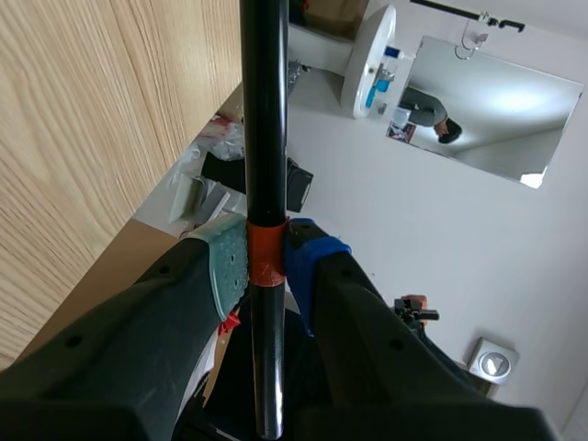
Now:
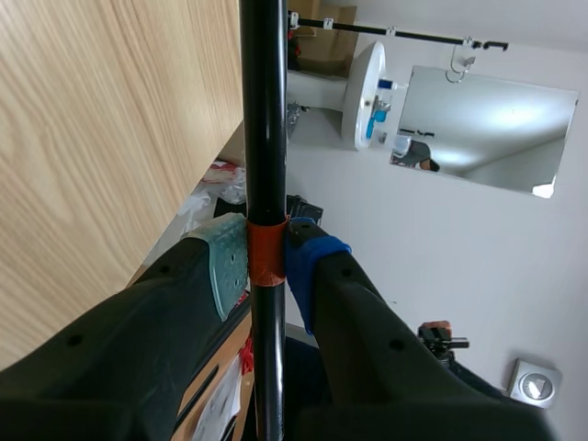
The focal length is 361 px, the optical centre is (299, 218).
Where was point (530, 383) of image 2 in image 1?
[489, 361]
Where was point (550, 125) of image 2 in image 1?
[551, 114]
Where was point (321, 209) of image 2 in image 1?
[311, 175]
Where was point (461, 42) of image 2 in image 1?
[477, 17]
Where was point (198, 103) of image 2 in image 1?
[197, 57]
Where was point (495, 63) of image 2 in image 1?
[507, 44]
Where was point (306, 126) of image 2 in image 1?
[306, 87]
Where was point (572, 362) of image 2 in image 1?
[531, 345]
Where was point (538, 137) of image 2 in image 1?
[537, 126]
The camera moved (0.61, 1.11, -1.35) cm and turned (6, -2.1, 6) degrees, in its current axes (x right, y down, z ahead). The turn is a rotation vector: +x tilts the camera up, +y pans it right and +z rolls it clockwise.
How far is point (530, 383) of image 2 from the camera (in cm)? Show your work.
Match in image 1: (489, 361)
Lens distortion: small
Without the rotation = (489, 361) rotated by (-6, 2.1, -6) degrees = (533, 387)
Parallax in y = 387 - 383 = 4 px, too small to triangulate
Depth ~ 201.1 cm
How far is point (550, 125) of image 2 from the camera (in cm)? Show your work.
Match in image 1: (551, 114)
Lens distortion: small
Without the rotation = (551, 114) rotated by (-6, 2.1, -6) degrees = (553, 126)
Parallax in x = 553 - 550 = 3 px, too small to triangulate
Depth ~ 198.9 cm
